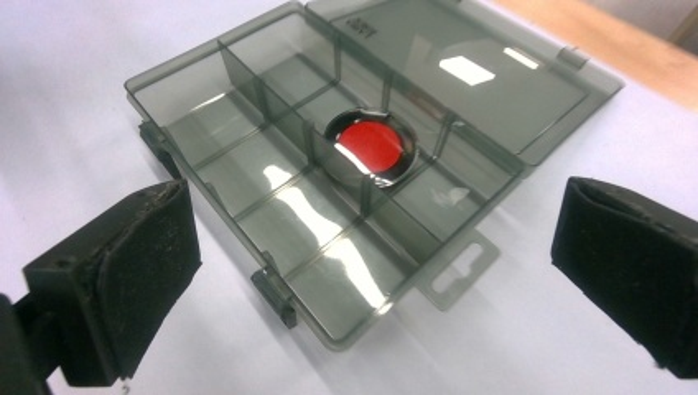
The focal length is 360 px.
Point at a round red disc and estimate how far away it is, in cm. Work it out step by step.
Pixel: (369, 137)
Edge pixels: (353, 123), (394, 161)
Size in the image = sqrt((394 - 353)^2 + (161 - 123)^2) = 56 px
Physical size ≈ 3.8 cm
Distance = focal length * physical size / size in the image = 360 * 3.8 / 56 = 24.4 cm
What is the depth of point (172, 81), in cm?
22.5
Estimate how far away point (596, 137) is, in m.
0.245
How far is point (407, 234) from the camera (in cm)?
18.2
